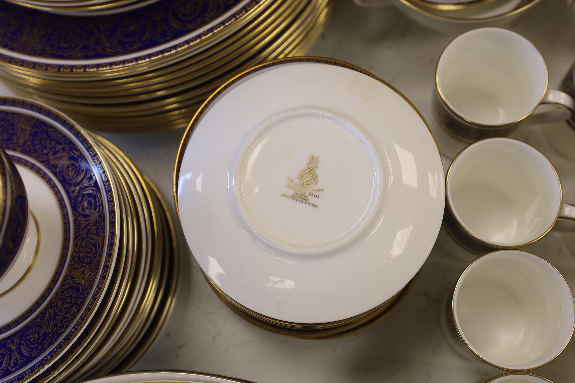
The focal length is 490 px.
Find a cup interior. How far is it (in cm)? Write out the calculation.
Position in the image: (503, 192)
Edge pixels: (452, 163), (555, 219)
Apparent size = √((555 − 452)² + (219 − 163)²) = 117 px
Actual size ≈ 7.2 cm
Distance from the camera = focal length × actual size ÷ apparent size = 490 × 7.2 ÷ 117 = 30.2 cm
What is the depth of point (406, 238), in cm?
22.7
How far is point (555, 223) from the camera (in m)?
0.269
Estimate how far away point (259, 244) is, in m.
0.231
